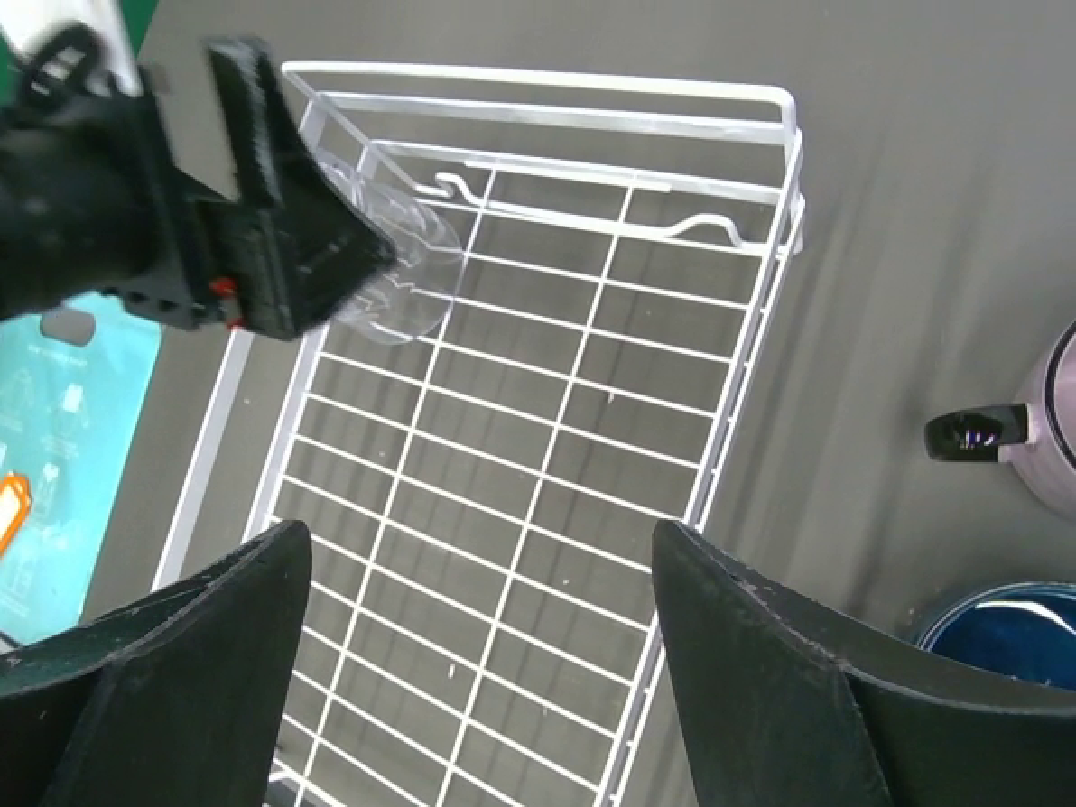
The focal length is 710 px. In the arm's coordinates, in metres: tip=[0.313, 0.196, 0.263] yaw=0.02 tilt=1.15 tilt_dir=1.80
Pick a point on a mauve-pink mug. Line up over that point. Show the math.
Mauve-pink mug: pixel (1057, 405)
Going straight down, the gripper lands at: (688, 574)
Gap right in the picture ≈ 0.145 m
Gap up in the picture ≈ 0.052 m
Picture right, in the arm's axes = (cos(yaw), sin(yaw)) = (cos(0.02), sin(0.02)) = (1.000, 0.020)
Picture up, in the arm's axes = (-sin(yaw), cos(yaw)) = (-0.020, 1.000)
Move = gap right * picture right + gap up * picture up = 0.145 * (1.000, 0.020) + 0.052 * (-0.020, 1.000) = (0.144, 0.055) m
Goal = tip + move = (0.313, 0.196) + (0.144, 0.055) = (0.457, 0.251) m
Distance to move = sqrt(0.144^2 + 0.055^2) = 0.154 m
Lined up before the move (within 0.02 m)? 0.154 >= 0.02, so no
